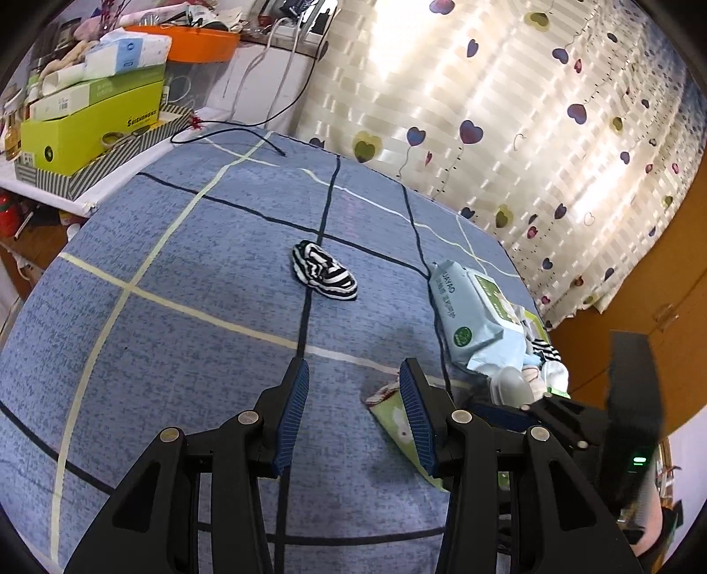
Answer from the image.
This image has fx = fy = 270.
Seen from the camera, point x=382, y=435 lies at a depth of 21 centimeters.
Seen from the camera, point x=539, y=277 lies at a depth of 91 centimeters.
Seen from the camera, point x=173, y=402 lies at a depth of 15 centimeters.
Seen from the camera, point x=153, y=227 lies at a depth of 22 centimeters.
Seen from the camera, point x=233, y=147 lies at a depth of 39 centimeters.
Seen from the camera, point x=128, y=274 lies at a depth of 18 centimeters.
